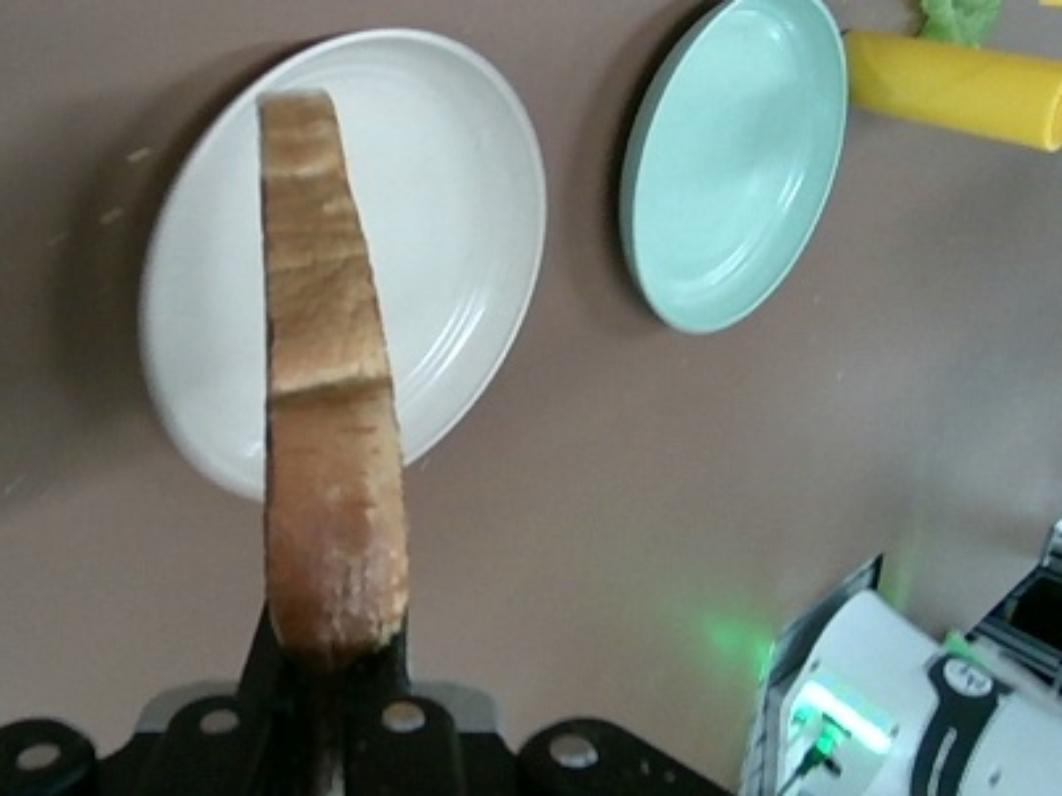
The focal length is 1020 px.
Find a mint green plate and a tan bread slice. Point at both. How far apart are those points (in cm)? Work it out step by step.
Mint green plate: at (733, 151), depth ≈ 60.3 cm
Tan bread slice: at (333, 441), depth ≈ 13.0 cm
Difference across the image ≈ 22.3 cm
Depth difference = 60.3 − 13.0 = 47.3 cm
Distance = √(difference across the image² + depth difference²) = √(22.3² + 47.3²) = 52.3 cm
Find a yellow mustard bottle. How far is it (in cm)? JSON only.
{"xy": [1042, 104], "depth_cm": 56.5}
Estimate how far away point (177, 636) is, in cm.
44.8
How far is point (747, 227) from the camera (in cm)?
63.3
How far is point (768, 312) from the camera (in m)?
0.703
